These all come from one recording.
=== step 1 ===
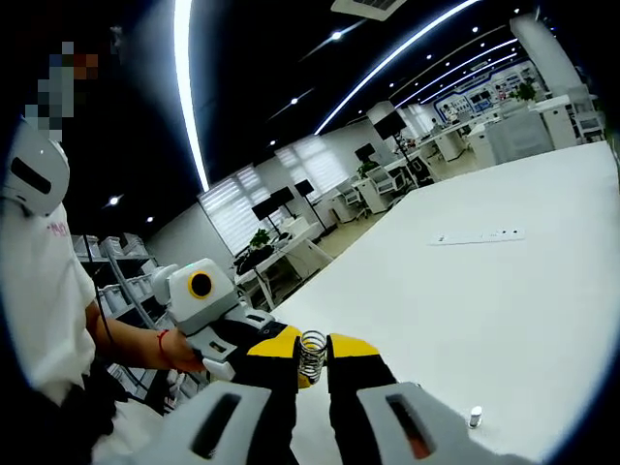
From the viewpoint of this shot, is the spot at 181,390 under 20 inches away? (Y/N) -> N.
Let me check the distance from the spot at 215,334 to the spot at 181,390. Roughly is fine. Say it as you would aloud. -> Seventy-eight inches.
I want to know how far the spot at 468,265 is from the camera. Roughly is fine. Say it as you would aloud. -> Fourteen inches.
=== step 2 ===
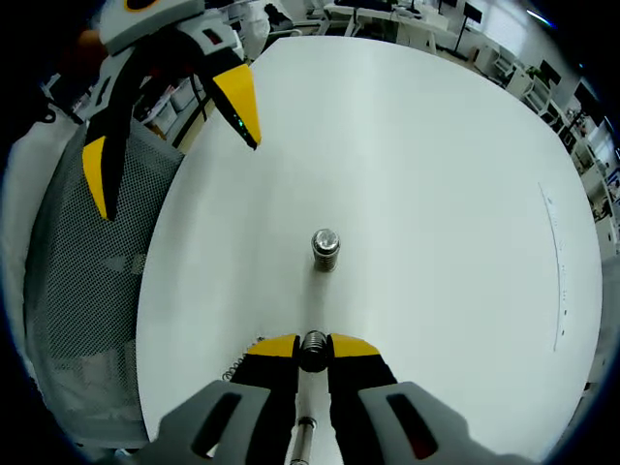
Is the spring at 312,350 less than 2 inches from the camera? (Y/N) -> N.
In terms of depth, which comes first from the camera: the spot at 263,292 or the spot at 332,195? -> The spot at 263,292.
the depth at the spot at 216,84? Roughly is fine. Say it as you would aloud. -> Three inches.
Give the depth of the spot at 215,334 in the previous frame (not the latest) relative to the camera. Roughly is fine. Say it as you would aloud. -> Six inches.
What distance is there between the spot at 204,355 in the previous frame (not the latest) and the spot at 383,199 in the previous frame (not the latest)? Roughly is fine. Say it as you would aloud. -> One hundred fifty-eight inches.
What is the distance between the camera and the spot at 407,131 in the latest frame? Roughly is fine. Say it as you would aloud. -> Eight inches.
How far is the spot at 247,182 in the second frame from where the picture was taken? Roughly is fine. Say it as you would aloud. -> Eight inches.
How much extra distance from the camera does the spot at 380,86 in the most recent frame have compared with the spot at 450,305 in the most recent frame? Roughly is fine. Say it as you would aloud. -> Four inches.
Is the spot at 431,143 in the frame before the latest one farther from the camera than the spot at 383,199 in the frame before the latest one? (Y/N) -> Y.
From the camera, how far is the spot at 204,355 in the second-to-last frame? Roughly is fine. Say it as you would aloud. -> Five inches.
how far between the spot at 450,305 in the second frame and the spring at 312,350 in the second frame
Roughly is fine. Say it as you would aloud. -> Five inches.
